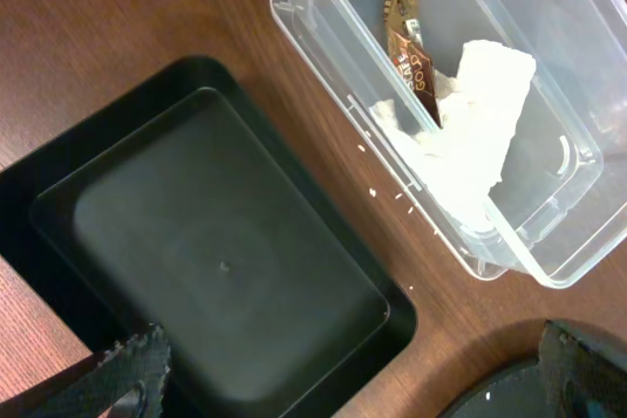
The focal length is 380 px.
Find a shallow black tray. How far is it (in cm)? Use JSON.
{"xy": [162, 220], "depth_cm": 29.8}
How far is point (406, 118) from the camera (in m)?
0.29
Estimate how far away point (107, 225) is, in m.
0.29
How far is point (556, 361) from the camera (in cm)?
8.7
